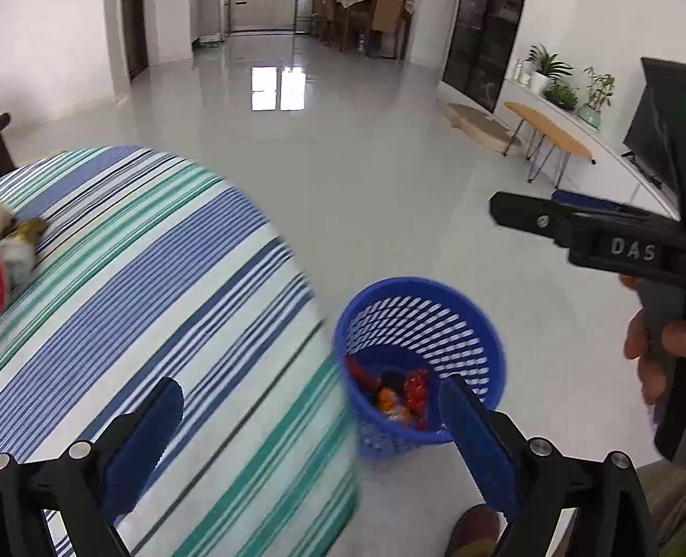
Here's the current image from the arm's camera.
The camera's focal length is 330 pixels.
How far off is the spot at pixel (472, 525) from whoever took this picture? About 43.5 centimeters.
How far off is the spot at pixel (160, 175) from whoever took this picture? About 25.1 centimeters.
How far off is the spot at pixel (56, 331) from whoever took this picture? About 13.7 centimeters.
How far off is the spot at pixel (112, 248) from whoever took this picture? About 18.7 centimeters.
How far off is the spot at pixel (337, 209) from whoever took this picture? About 102.9 centimeters.
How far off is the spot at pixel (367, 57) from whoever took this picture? About 313.4 centimeters.
